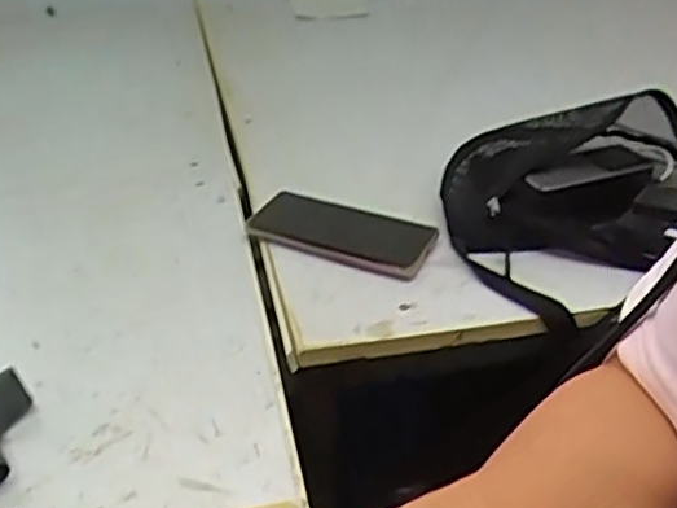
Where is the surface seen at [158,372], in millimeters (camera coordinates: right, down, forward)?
(-128, 84, 549)

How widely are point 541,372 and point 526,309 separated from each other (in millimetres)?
127

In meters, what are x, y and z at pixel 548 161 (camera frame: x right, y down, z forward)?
(0.194, -0.085, 0.713)

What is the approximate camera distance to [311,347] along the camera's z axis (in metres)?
0.571

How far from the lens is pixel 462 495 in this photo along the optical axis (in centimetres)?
26.5

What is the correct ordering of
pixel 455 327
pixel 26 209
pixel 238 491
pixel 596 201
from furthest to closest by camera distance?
pixel 26 209 → pixel 596 201 → pixel 455 327 → pixel 238 491

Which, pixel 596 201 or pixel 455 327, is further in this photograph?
pixel 596 201

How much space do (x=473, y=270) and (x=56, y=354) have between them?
1.106ft

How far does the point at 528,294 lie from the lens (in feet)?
2.030

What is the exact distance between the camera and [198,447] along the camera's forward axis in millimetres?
496

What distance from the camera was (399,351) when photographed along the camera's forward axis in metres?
0.593

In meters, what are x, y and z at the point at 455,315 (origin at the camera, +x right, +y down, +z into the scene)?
(0.091, 0.048, 0.600)

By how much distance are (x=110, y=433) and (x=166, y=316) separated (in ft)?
0.370

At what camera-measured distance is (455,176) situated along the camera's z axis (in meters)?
0.731

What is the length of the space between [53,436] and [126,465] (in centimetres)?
5.5

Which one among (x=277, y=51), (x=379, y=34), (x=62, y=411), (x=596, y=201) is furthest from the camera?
(x=379, y=34)

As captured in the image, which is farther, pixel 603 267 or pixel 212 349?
pixel 603 267

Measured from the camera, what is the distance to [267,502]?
0.464 metres

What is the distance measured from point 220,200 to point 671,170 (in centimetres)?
44.6

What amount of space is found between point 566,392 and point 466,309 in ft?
0.850

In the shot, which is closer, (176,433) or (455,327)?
(176,433)

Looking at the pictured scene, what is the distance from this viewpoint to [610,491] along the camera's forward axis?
0.954 ft

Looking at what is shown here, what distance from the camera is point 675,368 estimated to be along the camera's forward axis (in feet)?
1.013
